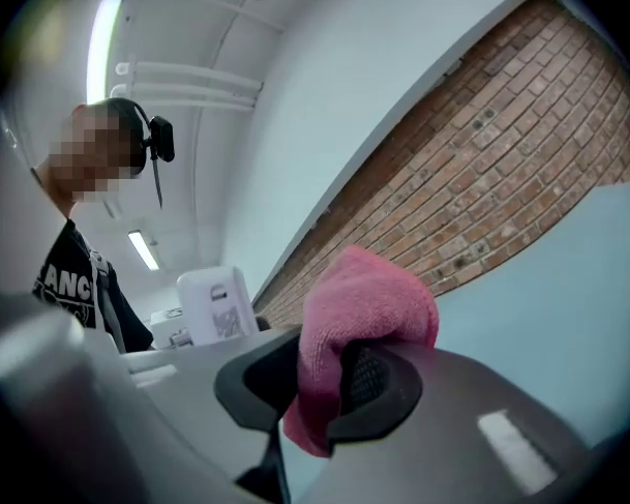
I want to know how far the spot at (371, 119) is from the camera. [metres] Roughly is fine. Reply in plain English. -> The camera is separated from the spot at (371, 119) by 0.46 metres.
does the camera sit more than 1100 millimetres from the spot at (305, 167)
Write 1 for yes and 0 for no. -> 0
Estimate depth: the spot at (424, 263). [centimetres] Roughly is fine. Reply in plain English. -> The distance between the lens and the spot at (424, 263) is 55 centimetres.
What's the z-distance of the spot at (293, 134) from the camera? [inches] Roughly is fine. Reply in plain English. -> From the viewpoint of this photo, the spot at (293, 134) is 32 inches away.
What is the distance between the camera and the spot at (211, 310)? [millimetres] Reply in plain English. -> From the viewpoint of this photo, the spot at (211, 310) is 95 millimetres away.
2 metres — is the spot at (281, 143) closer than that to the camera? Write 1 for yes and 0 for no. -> 1
